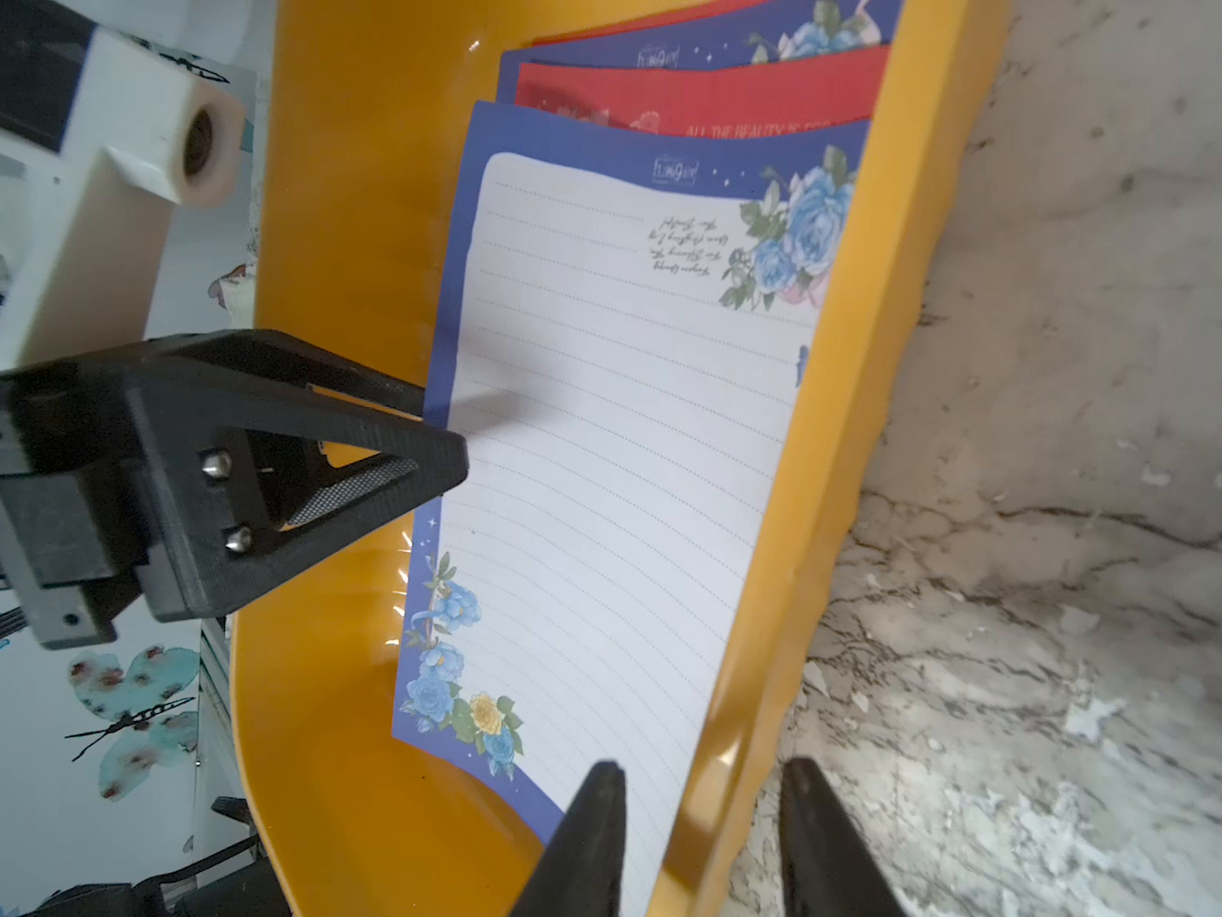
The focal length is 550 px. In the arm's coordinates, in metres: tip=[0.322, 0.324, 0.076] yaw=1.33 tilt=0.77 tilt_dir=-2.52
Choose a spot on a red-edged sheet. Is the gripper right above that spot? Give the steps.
Red-edged sheet: pixel (789, 96)
Going straight down, the gripper lands at: (690, 796)
Offset right in the image ≈ -0.008 m, ignoring height (the point only appears right of the landing spot because of the viewpoint)
Offset up in the image ≈ 0.144 m
Image right, in the arm's axes = (cos(yaw), sin(yaw)) = (cos(1.33), sin(1.33)) = (0.238, 0.971)
Image up, in the arm's axes = (-sin(yaw), cos(yaw)) = (-0.971, 0.238)
Move = offset right * image right + offset up * image up = -0.008 * (0.238, 0.971) + 0.144 * (-0.971, 0.238) = (-0.142, 0.027) m
Goal = tip + move = (0.322, 0.324) + (-0.142, 0.027) = (0.180, 0.351) m
Length of the move = sqrt((-0.142)^2 + 0.027^2) = 0.145 m
Lined up (within 0.02 m)? 0.145 >= 0.02, so no
